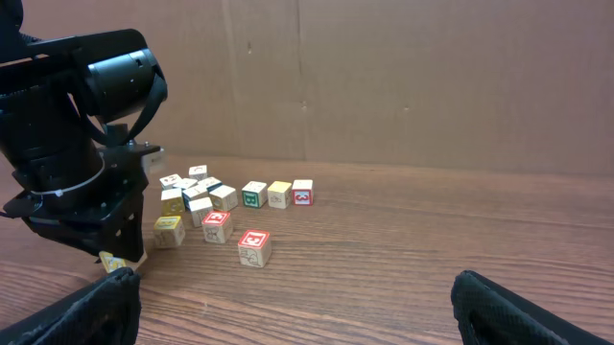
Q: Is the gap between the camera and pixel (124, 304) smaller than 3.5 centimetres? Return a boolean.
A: false
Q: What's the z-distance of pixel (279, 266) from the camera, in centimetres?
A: 37.1 centimetres
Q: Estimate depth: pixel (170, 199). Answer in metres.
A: 0.474 metres
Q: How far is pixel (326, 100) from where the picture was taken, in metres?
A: 0.590 metres
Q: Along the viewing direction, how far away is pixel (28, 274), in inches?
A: 14.9 inches
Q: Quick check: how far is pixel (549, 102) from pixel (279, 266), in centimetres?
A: 50.1 centimetres
